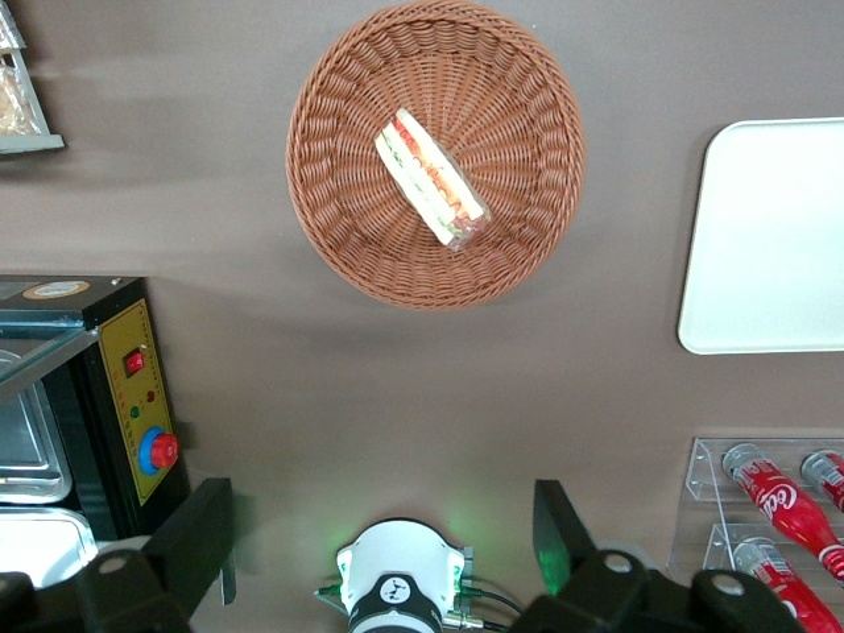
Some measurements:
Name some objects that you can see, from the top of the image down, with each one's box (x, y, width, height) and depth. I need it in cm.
- brown wicker basket: [286, 0, 298, 310]; 50.8 cm
- plastic wrapped food: [375, 108, 116, 143]; 47.1 cm
- white tray: [679, 119, 165, 236]; 58.8 cm
- metal tray: [0, 349, 73, 155]; 57.2 cm
- clear acrylic rack: [667, 438, 177, 183]; 72.2 cm
- red soda bottle: [723, 443, 121, 141]; 58.6 cm
- metal tray: [0, 508, 98, 80]; 59.5 cm
- red soda bottle: [733, 537, 111, 96]; 64.9 cm

